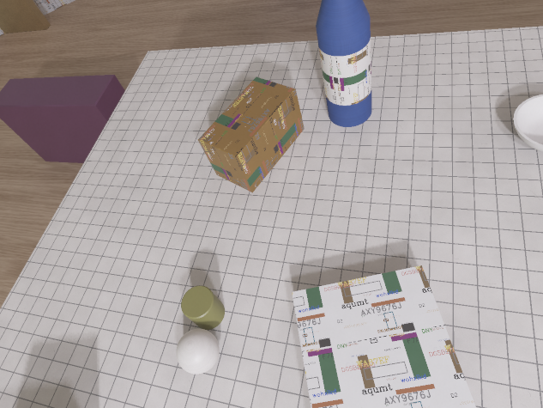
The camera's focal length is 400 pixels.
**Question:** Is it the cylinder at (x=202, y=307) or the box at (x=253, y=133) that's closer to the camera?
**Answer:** the cylinder

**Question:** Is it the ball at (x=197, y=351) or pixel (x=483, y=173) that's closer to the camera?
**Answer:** the ball at (x=197, y=351)

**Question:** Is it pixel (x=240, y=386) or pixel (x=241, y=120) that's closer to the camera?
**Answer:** pixel (x=240, y=386)

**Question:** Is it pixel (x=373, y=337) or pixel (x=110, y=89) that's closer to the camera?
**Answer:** pixel (x=373, y=337)

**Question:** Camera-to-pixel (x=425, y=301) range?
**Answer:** 37.8cm

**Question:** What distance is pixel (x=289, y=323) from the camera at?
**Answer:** 42.1cm

